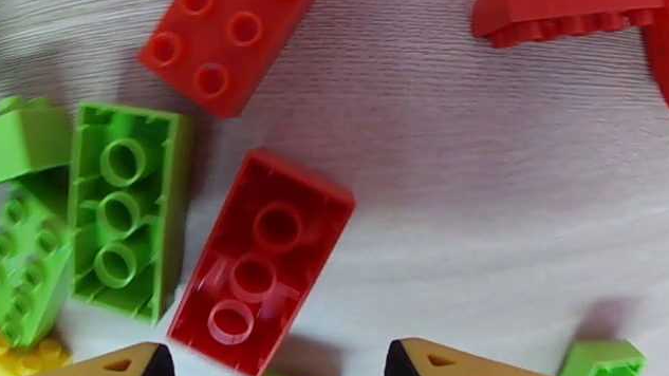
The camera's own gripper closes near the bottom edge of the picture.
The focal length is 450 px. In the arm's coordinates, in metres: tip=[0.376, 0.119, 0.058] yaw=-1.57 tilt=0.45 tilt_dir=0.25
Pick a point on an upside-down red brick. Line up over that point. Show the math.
Upside-down red brick: at (264, 261)
Where the gripper would land: (291, 315)
Gap right in the image ~ -0.007 m
Gap up in the image ~ 0.015 m
Image right, in the arm's axes = (cos(yaw), sin(yaw)) = (cos(-1.57), sin(-1.57)) = (0.001, -1.000)
Image up, in the arm's axes = (-sin(yaw), cos(yaw)) = (1.000, 0.001)
Move = gap right * image right + gap up * image up = -0.007 * (0.001, -1.000) + 0.015 * (1.000, 0.001) = (0.015, 0.007) m
Goal = tip + move = (0.376, 0.119) + (0.015, 0.007) = (0.391, 0.126) m
Distance to move = sqrt(0.015**2 + 0.007**2) = 0.017 m
Lined up before moving (within 0.02 m)? 0.017 < 0.02, so yes
